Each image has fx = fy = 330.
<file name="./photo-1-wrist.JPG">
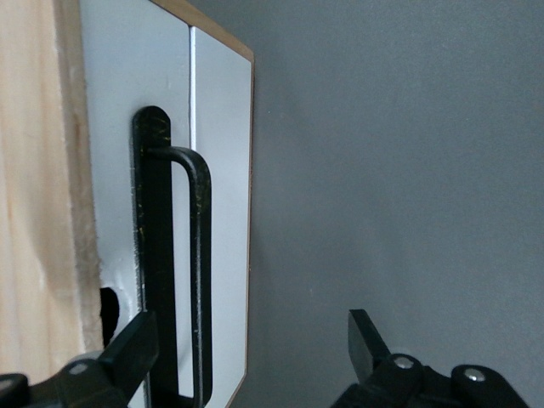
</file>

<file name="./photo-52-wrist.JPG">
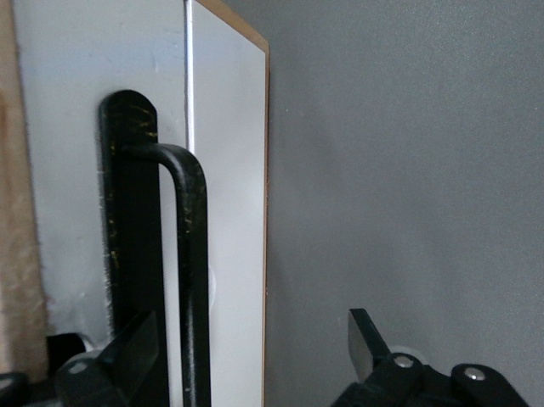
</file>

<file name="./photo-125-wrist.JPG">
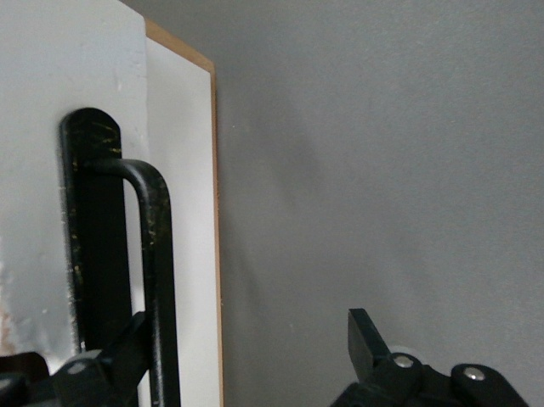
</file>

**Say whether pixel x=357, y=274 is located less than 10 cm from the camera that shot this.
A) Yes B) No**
B

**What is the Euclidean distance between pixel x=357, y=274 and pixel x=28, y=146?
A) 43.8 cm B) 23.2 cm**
B

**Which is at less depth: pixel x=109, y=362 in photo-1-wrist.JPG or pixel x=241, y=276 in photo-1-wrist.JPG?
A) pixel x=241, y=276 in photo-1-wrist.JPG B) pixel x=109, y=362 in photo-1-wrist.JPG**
B

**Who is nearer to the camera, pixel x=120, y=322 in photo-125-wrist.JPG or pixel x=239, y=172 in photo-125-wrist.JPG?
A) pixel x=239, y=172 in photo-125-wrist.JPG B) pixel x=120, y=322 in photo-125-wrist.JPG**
B

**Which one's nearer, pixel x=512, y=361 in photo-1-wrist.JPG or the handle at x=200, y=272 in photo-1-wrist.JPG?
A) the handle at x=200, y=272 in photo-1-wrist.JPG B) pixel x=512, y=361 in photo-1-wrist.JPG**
A

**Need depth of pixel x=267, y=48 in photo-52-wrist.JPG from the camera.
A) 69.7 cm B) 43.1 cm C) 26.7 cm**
C

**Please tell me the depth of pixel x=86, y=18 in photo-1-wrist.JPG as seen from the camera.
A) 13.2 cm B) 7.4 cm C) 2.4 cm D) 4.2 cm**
A

